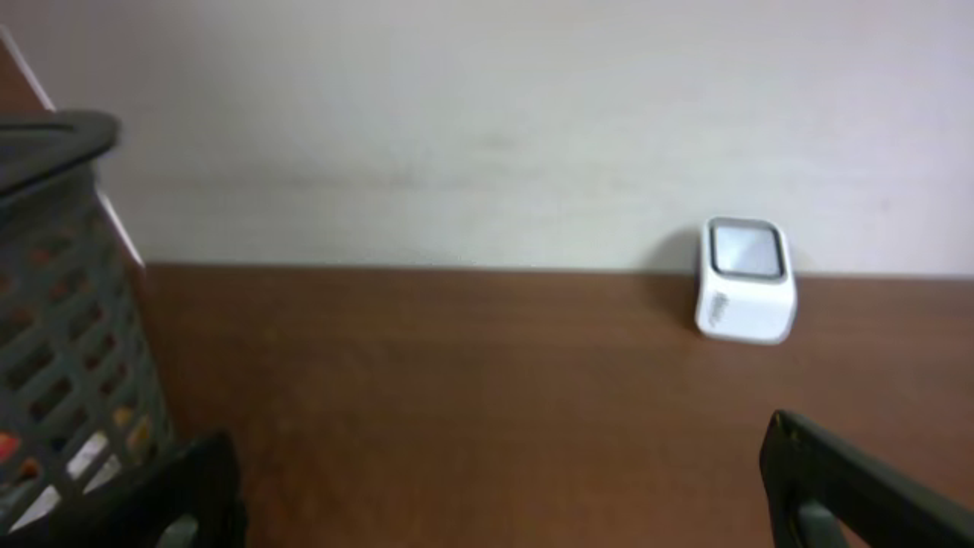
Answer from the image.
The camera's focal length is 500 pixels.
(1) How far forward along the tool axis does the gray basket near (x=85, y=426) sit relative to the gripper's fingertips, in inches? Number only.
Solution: 5.3
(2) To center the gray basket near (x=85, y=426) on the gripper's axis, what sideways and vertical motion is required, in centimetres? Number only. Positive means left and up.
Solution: (22.2, -12.2)
